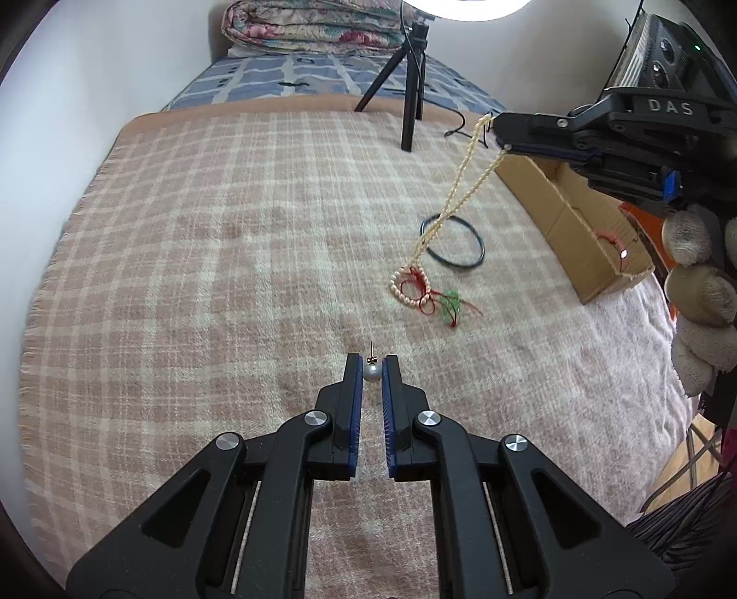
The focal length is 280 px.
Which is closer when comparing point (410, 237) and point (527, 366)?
point (527, 366)

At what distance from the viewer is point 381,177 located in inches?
12.27

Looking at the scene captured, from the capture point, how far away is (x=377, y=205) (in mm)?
280

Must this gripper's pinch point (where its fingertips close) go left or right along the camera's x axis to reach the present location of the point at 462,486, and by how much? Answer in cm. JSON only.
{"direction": "right", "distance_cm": 2.1}

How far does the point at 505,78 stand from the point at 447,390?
6.687 ft

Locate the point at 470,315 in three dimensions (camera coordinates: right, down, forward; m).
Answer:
(0.084, 0.021, 0.227)

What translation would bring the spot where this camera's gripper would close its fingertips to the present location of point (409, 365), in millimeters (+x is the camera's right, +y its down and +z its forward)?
(28, 18, 65)

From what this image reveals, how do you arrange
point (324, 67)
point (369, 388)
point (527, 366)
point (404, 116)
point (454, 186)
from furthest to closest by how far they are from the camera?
point (324, 67) > point (404, 116) > point (454, 186) > point (527, 366) > point (369, 388)

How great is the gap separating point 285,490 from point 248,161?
336 mm

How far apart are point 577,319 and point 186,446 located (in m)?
0.371

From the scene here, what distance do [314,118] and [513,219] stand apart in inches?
12.66

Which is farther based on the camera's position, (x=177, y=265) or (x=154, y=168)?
(x=154, y=168)

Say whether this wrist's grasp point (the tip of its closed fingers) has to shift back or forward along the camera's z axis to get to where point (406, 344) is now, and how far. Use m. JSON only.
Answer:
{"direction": "forward", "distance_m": 0.074}

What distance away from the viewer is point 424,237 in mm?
263

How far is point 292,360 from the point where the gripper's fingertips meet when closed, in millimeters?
74

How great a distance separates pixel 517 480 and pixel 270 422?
0.151 m

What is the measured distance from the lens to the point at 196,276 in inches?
7.86

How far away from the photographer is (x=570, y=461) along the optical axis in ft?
0.542

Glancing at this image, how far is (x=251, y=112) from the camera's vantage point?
365 mm

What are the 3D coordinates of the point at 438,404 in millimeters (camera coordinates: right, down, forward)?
(48, 80, 185)

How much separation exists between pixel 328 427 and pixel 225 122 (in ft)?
1.470

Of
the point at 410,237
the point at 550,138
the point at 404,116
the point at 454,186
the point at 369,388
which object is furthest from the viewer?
the point at 404,116

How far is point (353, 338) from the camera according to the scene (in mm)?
199

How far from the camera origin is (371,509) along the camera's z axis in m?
0.139

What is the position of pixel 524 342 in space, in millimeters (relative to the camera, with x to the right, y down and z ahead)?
(138, 46, 223)

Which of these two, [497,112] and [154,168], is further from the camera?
[497,112]

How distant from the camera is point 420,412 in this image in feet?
0.262
